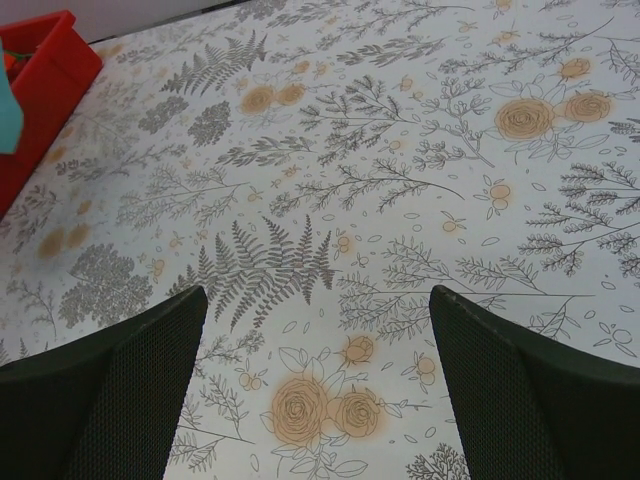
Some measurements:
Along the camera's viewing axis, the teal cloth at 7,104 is 34.0 cm out.
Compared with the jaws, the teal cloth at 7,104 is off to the left.
